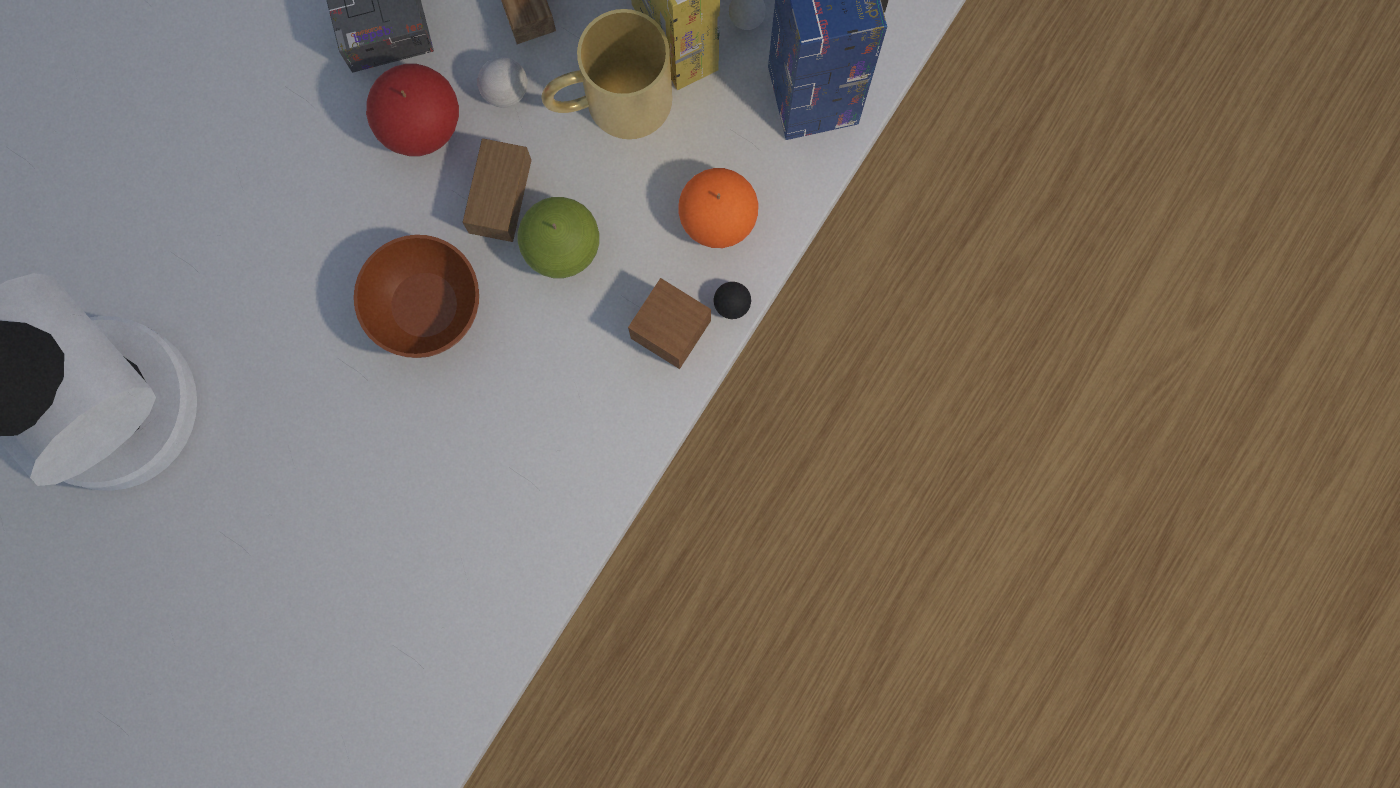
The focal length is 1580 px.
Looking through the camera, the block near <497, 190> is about 1.33 m away.
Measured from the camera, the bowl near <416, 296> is 1.35 m away.
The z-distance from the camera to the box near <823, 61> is 1.19 m.
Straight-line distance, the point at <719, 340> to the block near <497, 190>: 0.23 m.
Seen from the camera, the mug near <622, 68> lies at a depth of 1.38 m.
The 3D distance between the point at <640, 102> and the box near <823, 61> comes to 0.17 m.
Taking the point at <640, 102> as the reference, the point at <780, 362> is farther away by 0.76 m.
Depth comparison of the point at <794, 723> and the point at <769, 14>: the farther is the point at <794, 723>.
